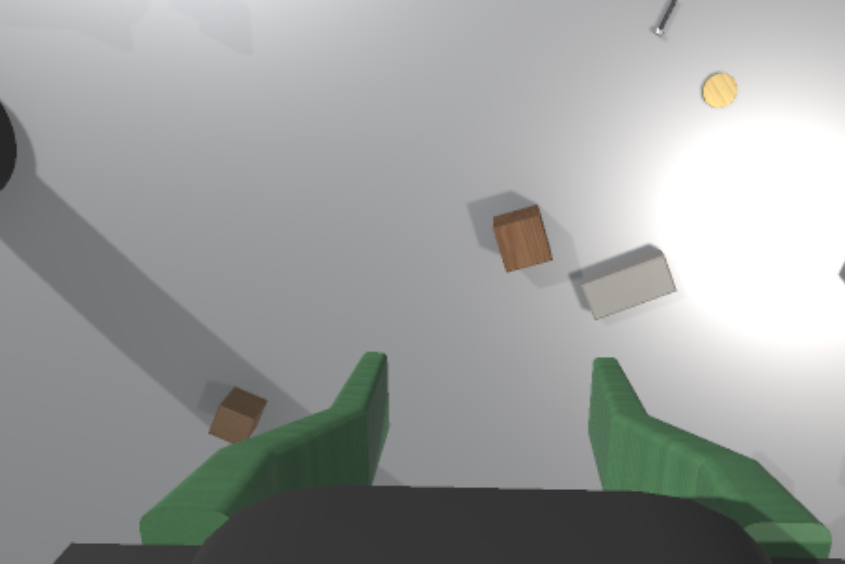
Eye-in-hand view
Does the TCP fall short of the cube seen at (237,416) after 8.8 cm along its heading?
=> yes
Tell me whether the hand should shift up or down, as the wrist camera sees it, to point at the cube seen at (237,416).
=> down
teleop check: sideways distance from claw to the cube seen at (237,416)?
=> 16.7 cm to the left
